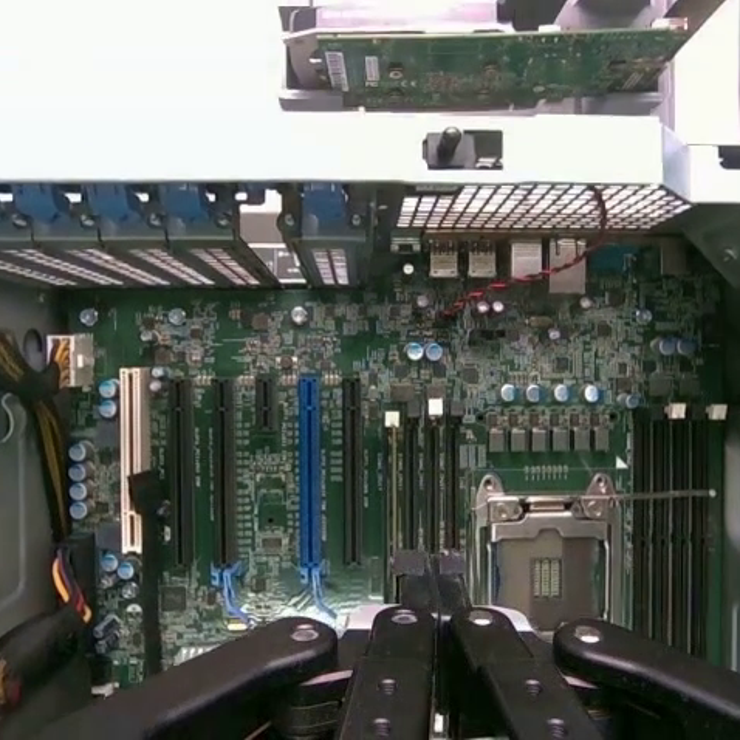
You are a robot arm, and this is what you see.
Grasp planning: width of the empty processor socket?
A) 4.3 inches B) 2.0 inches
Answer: B) 2.0 inches
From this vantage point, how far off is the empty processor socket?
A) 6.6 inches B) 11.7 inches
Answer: B) 11.7 inches
